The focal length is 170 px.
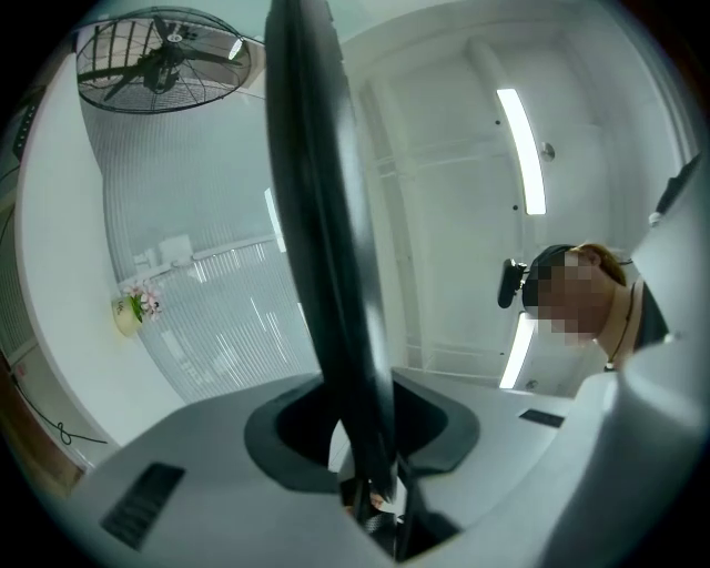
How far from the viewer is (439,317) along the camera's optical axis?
2.139 m

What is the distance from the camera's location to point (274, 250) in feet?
3.036

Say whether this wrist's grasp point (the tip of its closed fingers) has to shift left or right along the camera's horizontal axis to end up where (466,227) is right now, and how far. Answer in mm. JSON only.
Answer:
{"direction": "right", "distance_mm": 1210}

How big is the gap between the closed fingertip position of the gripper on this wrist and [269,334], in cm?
94.5

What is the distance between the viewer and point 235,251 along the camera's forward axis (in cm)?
73.6

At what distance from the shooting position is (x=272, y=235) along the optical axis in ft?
2.987

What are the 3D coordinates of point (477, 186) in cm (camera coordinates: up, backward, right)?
(101.2, -136.5, 126.7)

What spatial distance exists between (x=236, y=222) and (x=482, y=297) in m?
2.423

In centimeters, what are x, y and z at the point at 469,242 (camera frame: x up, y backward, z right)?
(46.9, -162.6, 127.4)

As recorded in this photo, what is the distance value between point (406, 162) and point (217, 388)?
251.5 centimetres

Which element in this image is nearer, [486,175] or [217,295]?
[217,295]

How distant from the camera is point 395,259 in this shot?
2213mm

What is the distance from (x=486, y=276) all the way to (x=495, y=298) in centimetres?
31.1

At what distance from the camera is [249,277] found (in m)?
0.800

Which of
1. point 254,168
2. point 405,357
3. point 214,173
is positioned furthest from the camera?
point 405,357

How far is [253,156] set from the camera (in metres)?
0.750

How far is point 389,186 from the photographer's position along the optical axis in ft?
6.146

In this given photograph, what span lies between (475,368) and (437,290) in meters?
1.408

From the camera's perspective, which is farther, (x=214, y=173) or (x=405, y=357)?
(x=405, y=357)

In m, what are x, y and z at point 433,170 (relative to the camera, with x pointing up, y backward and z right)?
(1.255, -1.534, 0.856)

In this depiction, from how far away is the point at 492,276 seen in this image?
63.54 inches

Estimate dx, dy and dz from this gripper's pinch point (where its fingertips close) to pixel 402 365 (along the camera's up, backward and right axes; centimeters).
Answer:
(-127.0, -241.9, 76.0)

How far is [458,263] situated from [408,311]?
3.225 feet

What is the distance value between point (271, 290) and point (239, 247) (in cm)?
29.2

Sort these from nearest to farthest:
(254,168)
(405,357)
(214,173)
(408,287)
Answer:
1. (214,173)
2. (254,168)
3. (408,287)
4. (405,357)

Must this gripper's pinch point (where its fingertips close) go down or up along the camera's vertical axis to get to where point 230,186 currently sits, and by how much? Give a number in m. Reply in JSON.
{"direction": "up", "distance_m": 0.559}

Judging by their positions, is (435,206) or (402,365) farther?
(402,365)
